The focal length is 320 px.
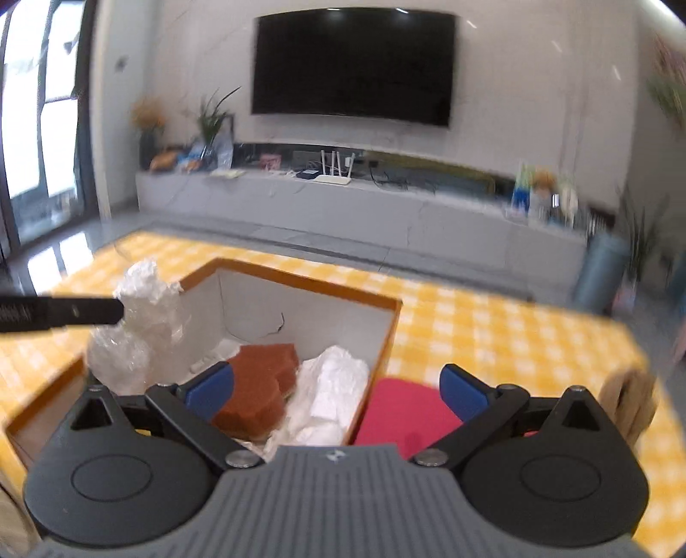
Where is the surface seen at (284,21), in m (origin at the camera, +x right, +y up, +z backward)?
(-0.314, 1.533, -1.347)

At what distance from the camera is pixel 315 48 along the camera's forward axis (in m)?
1.405

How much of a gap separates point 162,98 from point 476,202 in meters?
2.337

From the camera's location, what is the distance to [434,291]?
0.529 meters

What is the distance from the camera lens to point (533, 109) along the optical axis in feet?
4.250

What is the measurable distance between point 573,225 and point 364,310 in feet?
5.648

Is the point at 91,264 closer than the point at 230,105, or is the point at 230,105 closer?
the point at 91,264

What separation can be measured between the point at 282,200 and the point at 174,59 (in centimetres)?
149.9

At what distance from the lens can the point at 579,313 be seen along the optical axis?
1.244m

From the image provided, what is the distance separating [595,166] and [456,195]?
2.964 ft

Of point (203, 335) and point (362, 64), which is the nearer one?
point (203, 335)

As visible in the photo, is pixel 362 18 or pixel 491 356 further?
pixel 362 18

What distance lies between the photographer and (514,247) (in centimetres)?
147.1

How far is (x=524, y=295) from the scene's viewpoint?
4.457 feet

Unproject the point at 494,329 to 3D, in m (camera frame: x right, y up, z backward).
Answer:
(0.232, -0.061, -0.439)

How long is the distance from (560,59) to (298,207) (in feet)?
5.786

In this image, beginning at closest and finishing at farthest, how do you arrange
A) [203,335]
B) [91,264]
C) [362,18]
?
[203,335], [91,264], [362,18]

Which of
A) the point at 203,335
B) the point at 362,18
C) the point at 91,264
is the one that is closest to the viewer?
the point at 203,335

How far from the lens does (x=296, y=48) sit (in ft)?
4.678

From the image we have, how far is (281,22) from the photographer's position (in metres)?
1.356

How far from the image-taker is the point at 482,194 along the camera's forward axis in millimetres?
1641

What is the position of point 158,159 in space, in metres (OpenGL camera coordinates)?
(-1.272, 0.908, -1.875)

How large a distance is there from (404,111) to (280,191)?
80.8 cm
